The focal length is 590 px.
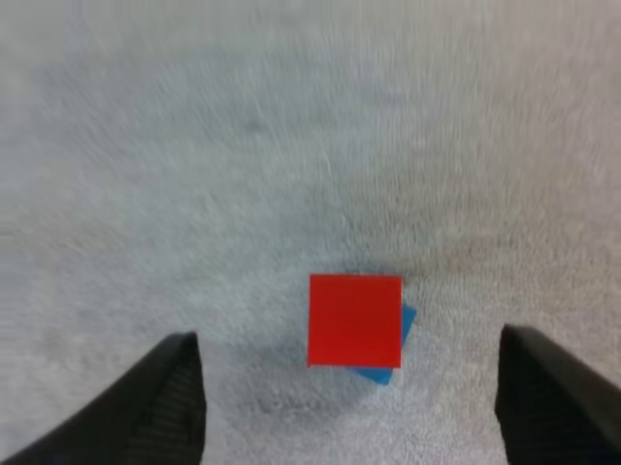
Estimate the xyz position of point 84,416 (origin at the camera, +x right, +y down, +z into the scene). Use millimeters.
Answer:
(-33, 25, 86)

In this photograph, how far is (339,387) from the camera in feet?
1.050

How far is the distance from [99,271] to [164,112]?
0.322 ft

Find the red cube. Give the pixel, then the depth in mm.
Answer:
(355, 320), 249 mm

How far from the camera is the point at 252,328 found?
32.7 centimetres

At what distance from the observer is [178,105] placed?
1.122 ft

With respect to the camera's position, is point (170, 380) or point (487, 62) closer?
point (170, 380)

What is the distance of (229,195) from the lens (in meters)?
0.335

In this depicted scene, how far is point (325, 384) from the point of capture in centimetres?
32.1

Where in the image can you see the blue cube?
(379,374)

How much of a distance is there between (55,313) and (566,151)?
11.68 inches

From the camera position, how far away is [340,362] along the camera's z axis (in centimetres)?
24.9

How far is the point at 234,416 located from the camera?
32.2 cm

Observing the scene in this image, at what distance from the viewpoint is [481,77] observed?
1.084 feet

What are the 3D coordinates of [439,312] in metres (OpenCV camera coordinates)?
(0.066, 0.039, 0.320)

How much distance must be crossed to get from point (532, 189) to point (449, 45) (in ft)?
0.305

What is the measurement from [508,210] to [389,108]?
0.087m

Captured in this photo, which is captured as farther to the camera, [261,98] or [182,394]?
[261,98]

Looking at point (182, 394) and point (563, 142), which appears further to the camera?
point (563, 142)
